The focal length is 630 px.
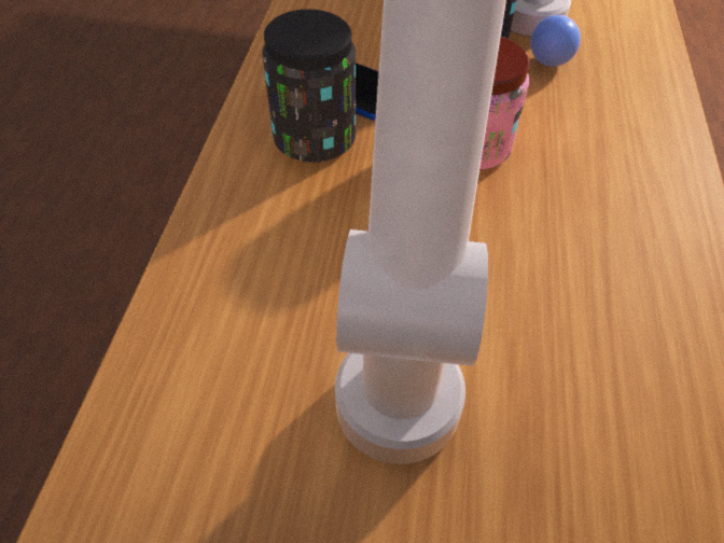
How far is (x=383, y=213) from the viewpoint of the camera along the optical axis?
0.320 m

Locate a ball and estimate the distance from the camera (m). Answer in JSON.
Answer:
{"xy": [555, 40], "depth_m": 0.704}

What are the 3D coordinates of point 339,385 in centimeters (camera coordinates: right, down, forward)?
(-1.6, 8.1, 44.9)

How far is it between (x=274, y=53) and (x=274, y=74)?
0.020m

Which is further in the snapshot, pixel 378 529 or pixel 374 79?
pixel 374 79

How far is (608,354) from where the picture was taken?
0.505 metres

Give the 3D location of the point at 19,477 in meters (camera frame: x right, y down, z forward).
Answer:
(-0.590, 0.356, 1.111)

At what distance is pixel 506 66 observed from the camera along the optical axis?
56.7cm

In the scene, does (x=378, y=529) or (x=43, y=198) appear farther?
(x=43, y=198)

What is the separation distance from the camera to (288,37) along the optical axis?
559 mm

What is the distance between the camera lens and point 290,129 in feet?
1.985

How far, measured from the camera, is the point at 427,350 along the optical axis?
34.1 centimetres

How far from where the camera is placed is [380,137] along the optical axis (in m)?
0.305

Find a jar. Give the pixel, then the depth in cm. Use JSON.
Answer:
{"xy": [310, 84], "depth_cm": 55.9}

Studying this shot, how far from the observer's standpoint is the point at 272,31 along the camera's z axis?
564mm

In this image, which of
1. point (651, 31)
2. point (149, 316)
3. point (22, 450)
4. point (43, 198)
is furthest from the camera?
point (43, 198)

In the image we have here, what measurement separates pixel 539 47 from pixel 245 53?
135.7cm

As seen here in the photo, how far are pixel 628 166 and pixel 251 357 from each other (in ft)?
1.400

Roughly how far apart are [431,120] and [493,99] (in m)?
0.305
